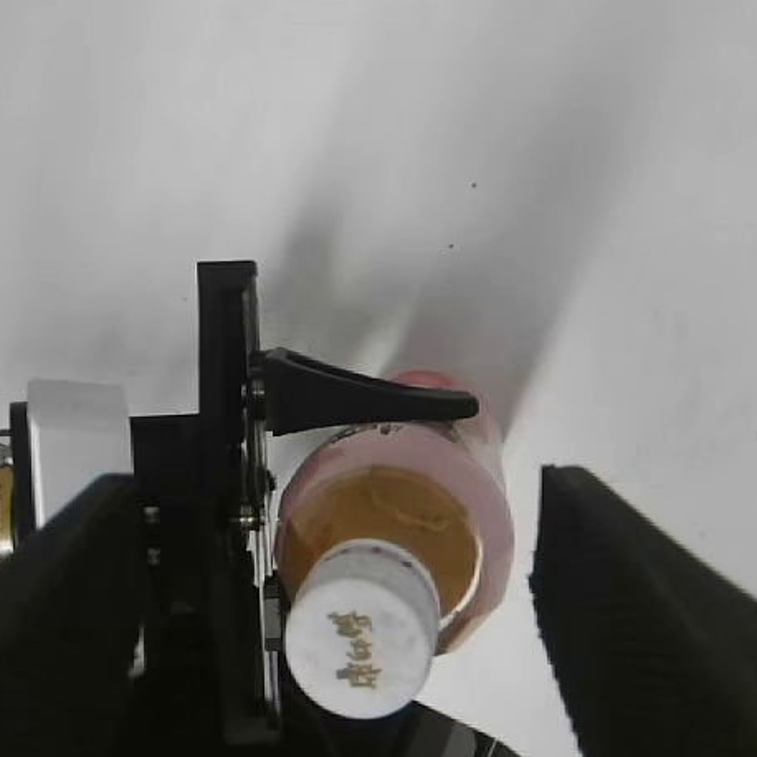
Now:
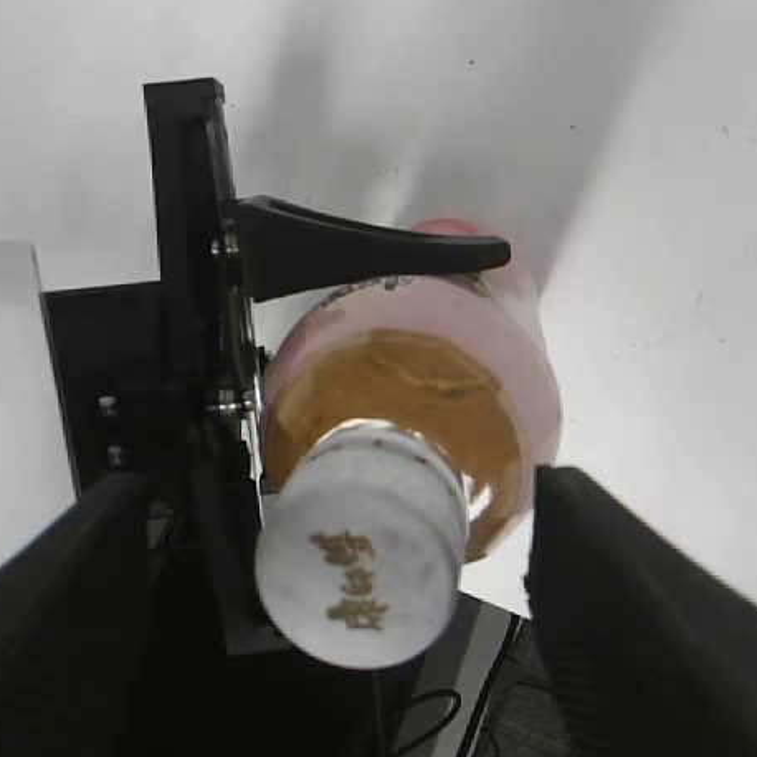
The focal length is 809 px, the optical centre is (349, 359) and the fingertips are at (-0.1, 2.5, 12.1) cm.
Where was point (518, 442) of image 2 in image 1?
[479, 556]
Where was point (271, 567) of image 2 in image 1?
[297, 638]
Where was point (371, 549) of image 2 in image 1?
[371, 625]
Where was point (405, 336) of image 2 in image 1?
[396, 472]
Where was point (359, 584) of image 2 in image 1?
[361, 651]
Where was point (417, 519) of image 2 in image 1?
[404, 604]
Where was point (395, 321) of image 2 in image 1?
[388, 459]
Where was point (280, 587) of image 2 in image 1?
[303, 653]
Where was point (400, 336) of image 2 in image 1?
[392, 471]
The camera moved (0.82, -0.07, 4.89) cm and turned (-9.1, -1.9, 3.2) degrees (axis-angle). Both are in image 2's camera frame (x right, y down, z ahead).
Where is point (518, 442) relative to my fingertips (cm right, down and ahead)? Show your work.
Match in image 1: (479, 556)
Lens distortion: small
With the camera's turn undone = (479, 556) rotated by (9.1, 1.9, -3.2) degrees = (510, 417)
Shift in y = 417 − 442 = -25 px
Pixels from centre = 417 − 359 = 58 px
Depth = (focal length × move down − pixels from centre × move ahead) ÷ shift = (809 × (-0.07) − 58 × 4.89) ÷ (-25) = (-56.63 − 283.62) ÷ (-25) = -340.25 ÷ (-25) = 13.6 cm
Right of the camera = (x − centre x) × depth ÷ focal length = (518 − 349) × 13.6 ÷ 809 = 2.8 cm
Down from the camera = (y − centre y) × depth ÷ focal length = (442 − 359) × 13.6 ÷ 809 = 1.4 cm
From the fingertips = (right, down, depth) − fingertips = (2.8, 1.4, 13.6) − (-0.1, 2.5, 12.1) = (2.9, -1.1, 1.5) cm
Between the fingers? no
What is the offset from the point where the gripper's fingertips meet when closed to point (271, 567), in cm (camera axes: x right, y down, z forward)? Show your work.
Match in image 1: (297, 638)
Lens distortion: small
With the camera's turn undone = (297, 638) rotated by (9.1, 1.9, -3.2) degrees = (337, 502)
Shift in x = 337 − 271 = 66 px
Pixels from centre = 337 − 349 = -12 px
Depth = (focal length × move right − pixels from centre × move ahead) ÷ shift = (809 × 0.82 − (-12) × 4.89) ÷ 66 = (663.38 − (-58.68)) ÷ 66 = 722.06 ÷ 66 = 10.9 cm
Right of the camera = (x − centre x) × depth ÷ focal length = (271 − 349) × 10.9 ÷ 809 = -1.1 cm
Down from the camera = (y − centre y) × depth ÷ focal length = (567 − 359) × 10.9 ÷ 809 = 2.8 cm
From the fingertips = (right, down, depth) − fingertips = (-1.1, 2.8, 10.9) − (-0.1, 2.5, 12.1) = (-1.0, 0.3, -1.2) cm
Between the fingers? yes
